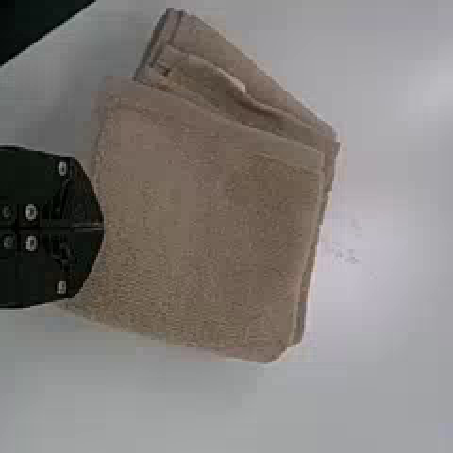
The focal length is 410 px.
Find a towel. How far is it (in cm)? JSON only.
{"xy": [212, 227], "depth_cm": 25.8}
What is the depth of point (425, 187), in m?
0.489
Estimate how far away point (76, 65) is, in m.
0.266
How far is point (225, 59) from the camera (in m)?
0.282
